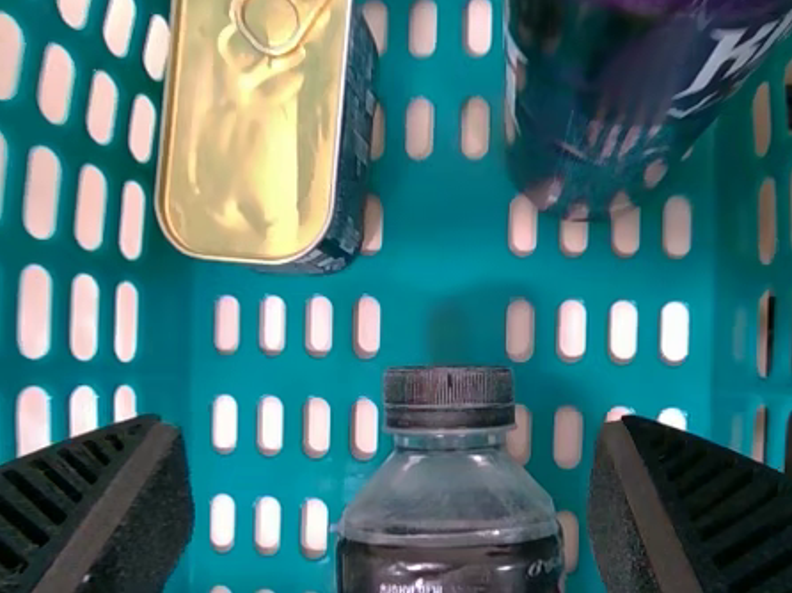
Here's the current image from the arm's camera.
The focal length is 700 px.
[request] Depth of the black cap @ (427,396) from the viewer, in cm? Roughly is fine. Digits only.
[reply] 19
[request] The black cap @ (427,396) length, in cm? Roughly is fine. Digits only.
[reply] 4
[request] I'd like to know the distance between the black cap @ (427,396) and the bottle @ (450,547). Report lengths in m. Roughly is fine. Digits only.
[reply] 0.04
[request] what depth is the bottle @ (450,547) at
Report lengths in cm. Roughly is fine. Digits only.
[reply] 18
